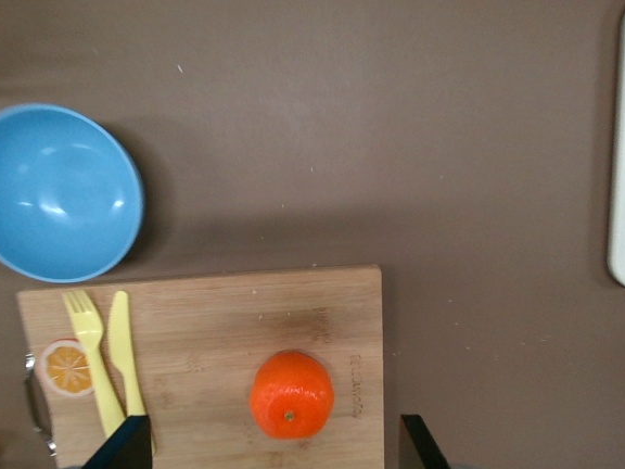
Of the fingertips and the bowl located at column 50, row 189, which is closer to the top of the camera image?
the bowl located at column 50, row 189
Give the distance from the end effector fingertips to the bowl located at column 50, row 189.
roughly 29.9 centimeters
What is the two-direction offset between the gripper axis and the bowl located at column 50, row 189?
20.0 centimeters left; 10.9 centimeters up
